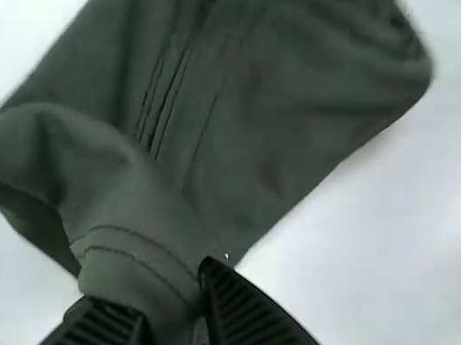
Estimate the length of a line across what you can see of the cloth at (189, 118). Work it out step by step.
True size ≈ 13.3 cm
Edge pixels: (79, 13), (286, 211)
Size in pixels = sqrt((286 - 79)^2 + (211 - 13)^2) = 286 px
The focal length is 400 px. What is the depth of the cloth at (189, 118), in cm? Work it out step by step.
Distance = focal length * true size / size in pixels = 400 * 13.3 / 286 = 18.6 cm
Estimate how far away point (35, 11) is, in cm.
18.8
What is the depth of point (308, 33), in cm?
18.0
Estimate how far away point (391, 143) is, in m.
0.20
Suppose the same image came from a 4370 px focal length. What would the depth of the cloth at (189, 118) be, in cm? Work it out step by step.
Distance = focal length * true size / size in pixels = 4370 * 13.3 / 286 = 203.2 cm
